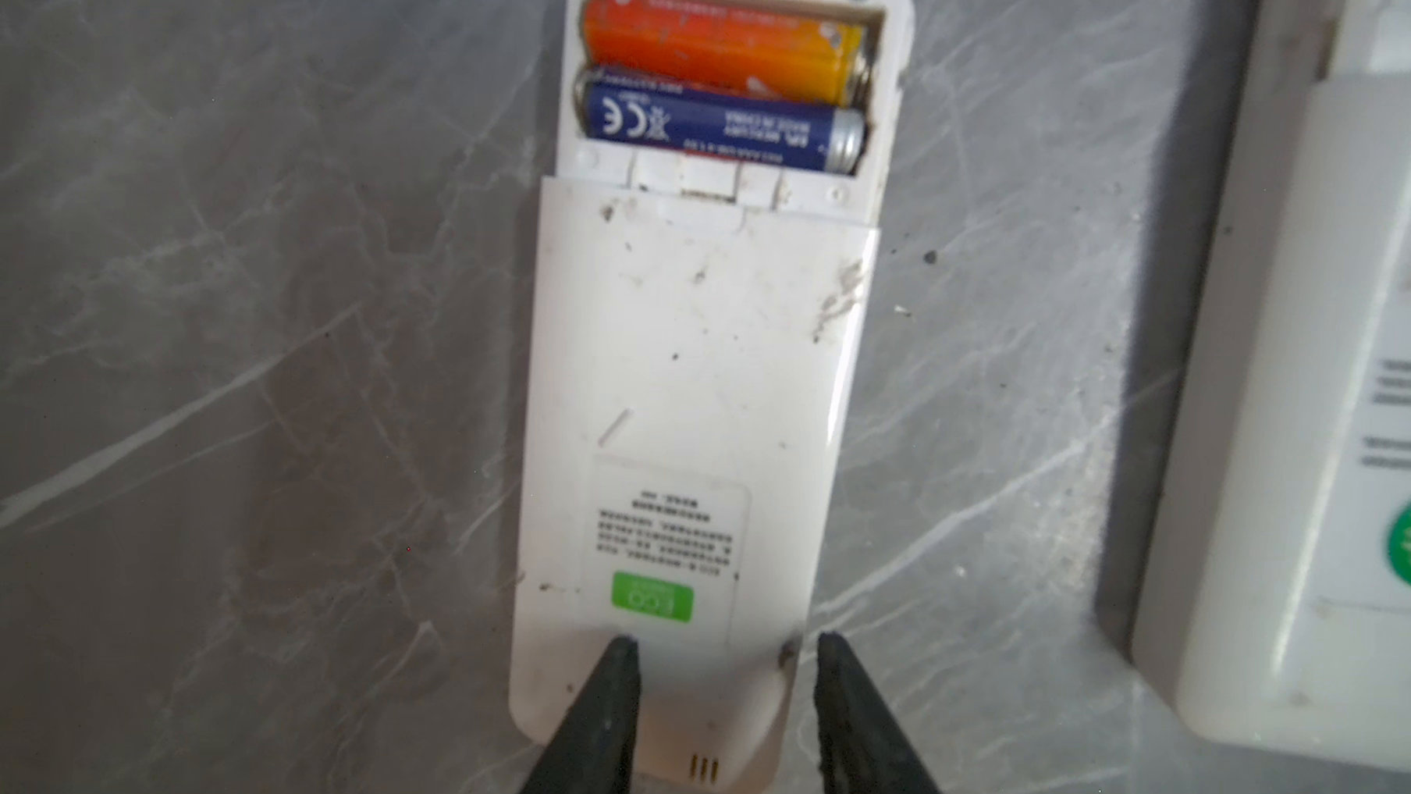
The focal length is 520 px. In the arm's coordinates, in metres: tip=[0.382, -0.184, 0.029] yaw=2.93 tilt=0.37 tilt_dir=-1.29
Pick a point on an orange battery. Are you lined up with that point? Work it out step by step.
Orange battery: at (722, 40)
Going straight down, the gripper lands at: (726, 669)
Gap right in the picture: about 0.000 m
Gap up in the picture: about 0.099 m
Picture right, in the arm's axes = (cos(yaw), sin(yaw)) = (cos(2.93), sin(2.93)) = (-0.978, 0.210)
Picture up, in the arm's axes = (-sin(yaw), cos(yaw)) = (-0.210, -0.978)
Move = gap right * picture right + gap up * picture up = 0.000 * (-0.978, 0.210) + 0.099 * (-0.210, -0.978) = (-0.021, -0.097) m
Target = tip + move = (0.382, -0.184) + (-0.021, -0.097) = (0.361, -0.281) m
Distance to move = sqrt((-0.021)^2 + (-0.097)^2) = 0.099 m
Lined up (within 0.02 m)? 0.099 >= 0.02, so no
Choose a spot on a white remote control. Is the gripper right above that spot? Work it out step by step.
White remote control: at (690, 393)
Going straight down, the gripper lands at: (726, 669)
Gap right in the picture: about -0.005 m
Gap up in the picture: about 0.048 m
Picture right, in the arm's axes = (cos(yaw), sin(yaw)) = (cos(2.93), sin(2.93)) = (-0.978, 0.210)
Picture up, in the arm's axes = (-sin(yaw), cos(yaw)) = (-0.210, -0.978)
Move = gap right * picture right + gap up * picture up = -0.005 * (-0.978, 0.210) + 0.048 * (-0.210, -0.978) = (-0.005, -0.048) m
Target = tip + move = (0.382, -0.184) + (-0.005, -0.048) = (0.377, -0.232) m
Distance to move = sqrt((-0.005)^2 + (-0.048)^2) = 0.048 m
Lined up (within 0.02 m)? 0.048 >= 0.02, so no
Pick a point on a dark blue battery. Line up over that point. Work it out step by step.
Dark blue battery: at (715, 120)
Going straight down, the gripper lands at: (726, 669)
Gap right in the picture: about -0.001 m
Gap up in the picture: about 0.088 m
Picture right, in the arm's axes = (cos(yaw), sin(yaw)) = (cos(2.93), sin(2.93)) = (-0.978, 0.210)
Picture up, in the arm's axes = (-sin(yaw), cos(yaw)) = (-0.210, -0.978)
Move = gap right * picture right + gap up * picture up = -0.001 * (-0.978, 0.210) + 0.088 * (-0.210, -0.978) = (-0.018, -0.086) m
Target = tip + move = (0.382, -0.184) + (-0.018, -0.086) = (0.364, -0.270) m
Distance to move = sqrt((-0.018)^2 + (-0.086)^2) = 0.088 m
Lined up before the move (within 0.02 m)? 0.088 >= 0.02, so no
